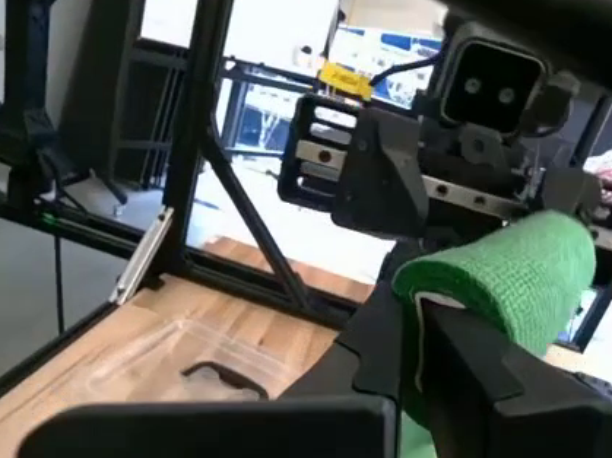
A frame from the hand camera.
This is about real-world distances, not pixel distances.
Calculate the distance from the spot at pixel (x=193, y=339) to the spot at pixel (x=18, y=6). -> Just about 49.1cm.
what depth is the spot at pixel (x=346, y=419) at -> Close to 3.5cm.
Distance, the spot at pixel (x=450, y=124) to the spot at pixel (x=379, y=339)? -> Close to 17.4cm.
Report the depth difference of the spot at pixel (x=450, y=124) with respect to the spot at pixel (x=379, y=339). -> By about 14.9cm.
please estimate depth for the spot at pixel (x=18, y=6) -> It's 66.4cm away.
